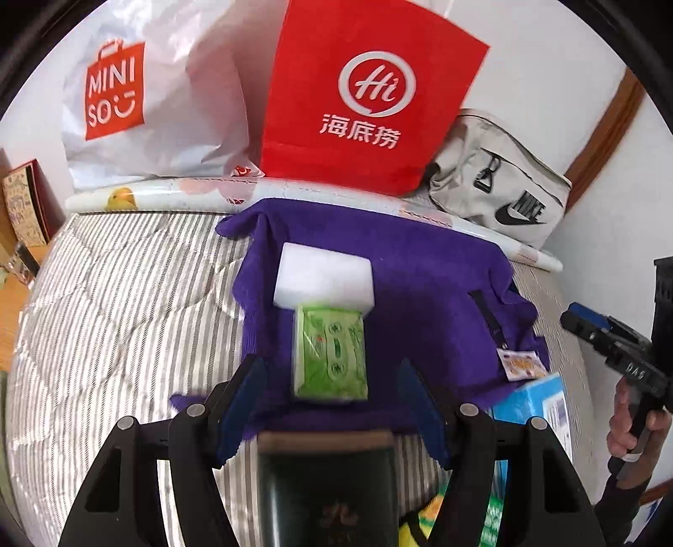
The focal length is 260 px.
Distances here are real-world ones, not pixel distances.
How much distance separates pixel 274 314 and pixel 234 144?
0.677ft

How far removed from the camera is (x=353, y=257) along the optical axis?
0.228 meters

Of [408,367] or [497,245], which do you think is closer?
[408,367]

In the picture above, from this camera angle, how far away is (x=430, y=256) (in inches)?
11.82

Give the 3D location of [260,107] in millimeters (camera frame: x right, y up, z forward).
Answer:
(-89, 227, 249)

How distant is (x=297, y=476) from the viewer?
0.106m

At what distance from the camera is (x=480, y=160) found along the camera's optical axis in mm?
303

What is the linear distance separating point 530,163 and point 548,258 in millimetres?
215

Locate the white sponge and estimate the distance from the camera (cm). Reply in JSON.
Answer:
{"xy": [324, 278], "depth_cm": 20.8}

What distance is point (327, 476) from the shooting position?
10.9 cm

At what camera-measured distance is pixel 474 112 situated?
0.870ft

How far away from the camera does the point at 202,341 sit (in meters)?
0.189

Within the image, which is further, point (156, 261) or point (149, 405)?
point (156, 261)

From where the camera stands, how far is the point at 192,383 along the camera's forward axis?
169 millimetres

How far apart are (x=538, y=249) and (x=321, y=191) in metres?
0.451

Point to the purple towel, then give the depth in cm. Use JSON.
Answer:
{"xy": [429, 303], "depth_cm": 26.8}

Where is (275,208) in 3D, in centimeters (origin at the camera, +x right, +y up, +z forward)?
(-5.4, 8.0, 23.3)

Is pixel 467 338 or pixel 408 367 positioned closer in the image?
pixel 408 367

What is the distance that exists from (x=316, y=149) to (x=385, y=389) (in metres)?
0.275
